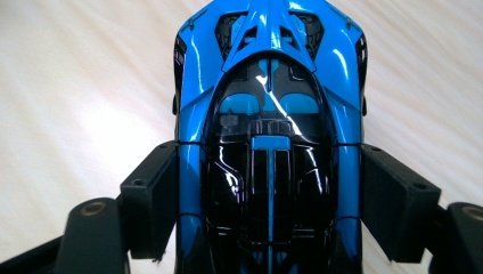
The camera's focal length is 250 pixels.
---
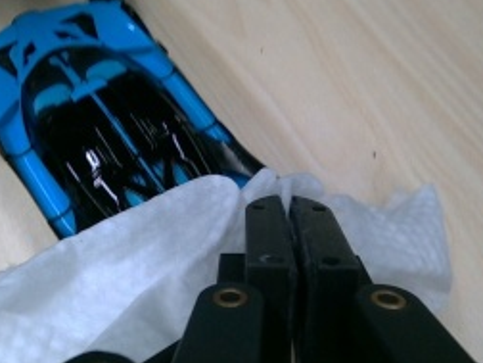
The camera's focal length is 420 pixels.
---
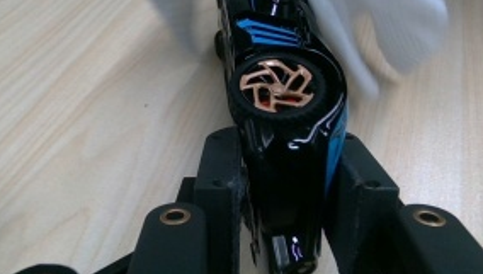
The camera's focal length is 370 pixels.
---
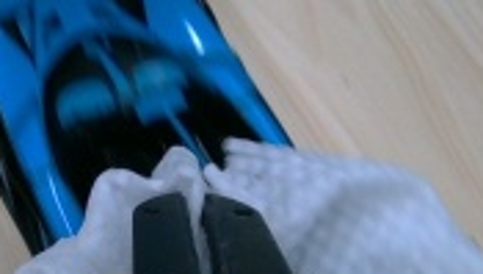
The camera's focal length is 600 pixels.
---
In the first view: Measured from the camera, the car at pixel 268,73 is 78 mm away.
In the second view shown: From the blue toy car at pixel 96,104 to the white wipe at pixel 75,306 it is 70 mm.
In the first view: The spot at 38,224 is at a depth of 175 mm.
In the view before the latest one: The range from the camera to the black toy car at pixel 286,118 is 73 mm.
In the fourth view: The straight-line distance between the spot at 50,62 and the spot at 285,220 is 72 mm.
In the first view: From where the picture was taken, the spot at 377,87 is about 183 mm away.
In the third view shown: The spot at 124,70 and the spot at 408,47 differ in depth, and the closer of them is the spot at 408,47.
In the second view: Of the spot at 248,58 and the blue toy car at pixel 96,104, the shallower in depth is the blue toy car at pixel 96,104.
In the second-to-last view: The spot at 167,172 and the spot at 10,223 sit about 59 mm from each other.
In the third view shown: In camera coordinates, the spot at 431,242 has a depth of 61 mm.
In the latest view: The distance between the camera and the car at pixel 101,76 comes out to 141 mm.
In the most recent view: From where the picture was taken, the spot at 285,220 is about 103 mm away.
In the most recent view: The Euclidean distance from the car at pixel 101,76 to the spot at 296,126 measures 63 mm.
